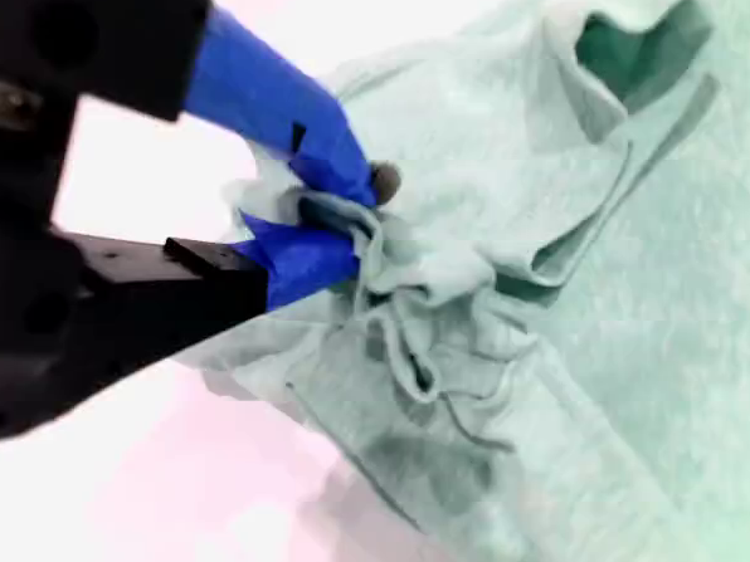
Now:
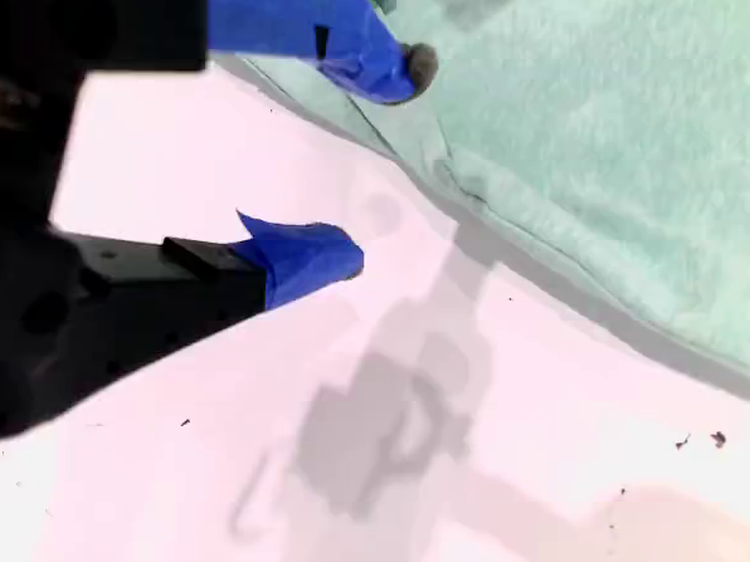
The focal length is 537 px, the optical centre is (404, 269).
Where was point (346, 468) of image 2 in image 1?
out of view
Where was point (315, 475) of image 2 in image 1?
out of view
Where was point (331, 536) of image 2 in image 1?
out of view
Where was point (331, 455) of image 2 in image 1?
out of view
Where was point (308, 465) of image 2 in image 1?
out of view
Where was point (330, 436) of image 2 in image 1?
out of view
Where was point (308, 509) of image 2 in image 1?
out of view
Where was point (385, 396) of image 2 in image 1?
out of view
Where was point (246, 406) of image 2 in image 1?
out of view
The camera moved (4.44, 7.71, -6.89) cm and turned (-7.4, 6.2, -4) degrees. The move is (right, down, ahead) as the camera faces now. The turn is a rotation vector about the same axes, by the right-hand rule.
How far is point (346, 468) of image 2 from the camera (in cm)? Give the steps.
Match in image 1: out of view, so can't triangulate
Depth by eye ≈ 16.4 cm
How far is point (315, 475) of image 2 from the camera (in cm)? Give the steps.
Match in image 1: out of view, so can't triangulate
Depth by eye ≈ 17.0 cm
